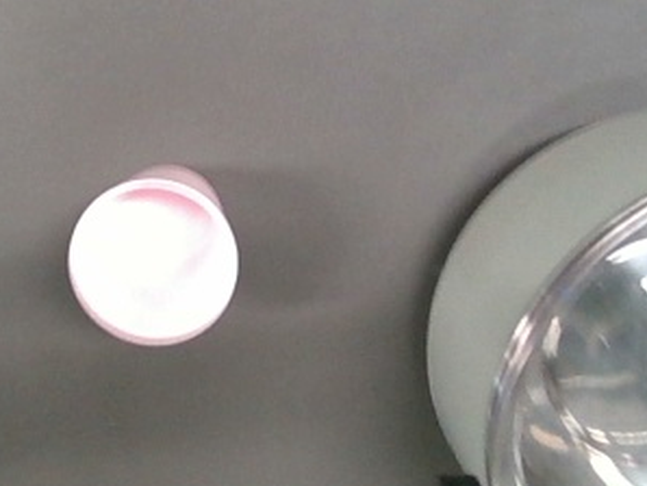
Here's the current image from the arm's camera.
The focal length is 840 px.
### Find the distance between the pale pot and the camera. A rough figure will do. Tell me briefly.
Seen from the camera, the pale pot lies at a depth of 380mm.

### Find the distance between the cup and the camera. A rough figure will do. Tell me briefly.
Seen from the camera, the cup lies at a depth of 405mm.

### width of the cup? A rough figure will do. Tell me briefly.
In reality, the cup is 79mm wide.

